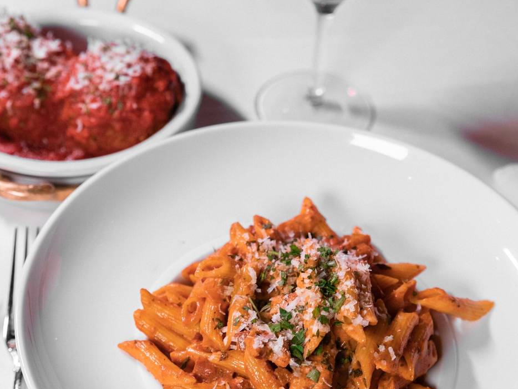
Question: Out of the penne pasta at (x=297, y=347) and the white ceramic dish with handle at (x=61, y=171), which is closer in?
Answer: penne pasta

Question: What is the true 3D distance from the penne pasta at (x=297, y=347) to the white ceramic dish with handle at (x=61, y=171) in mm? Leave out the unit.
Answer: 204

